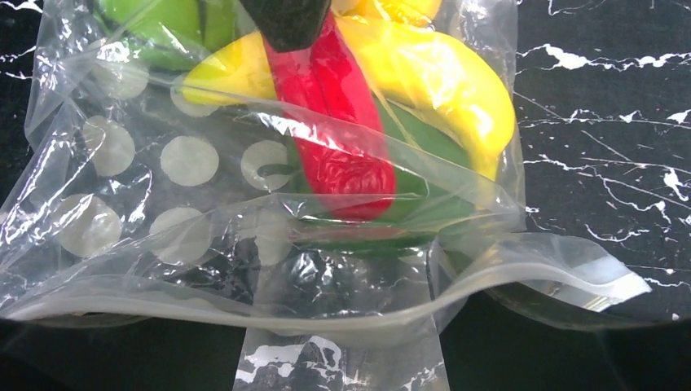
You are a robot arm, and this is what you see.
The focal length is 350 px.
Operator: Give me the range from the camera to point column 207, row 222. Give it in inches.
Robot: approx. 7.3 inches
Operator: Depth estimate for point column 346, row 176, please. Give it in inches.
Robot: approx. 5.4 inches
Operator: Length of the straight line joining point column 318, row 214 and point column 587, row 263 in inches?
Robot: approx. 6.6 inches
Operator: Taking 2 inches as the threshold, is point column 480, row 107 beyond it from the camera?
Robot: yes
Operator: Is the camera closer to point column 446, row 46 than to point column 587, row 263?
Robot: yes
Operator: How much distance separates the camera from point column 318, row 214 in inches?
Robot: approx. 6.1 inches
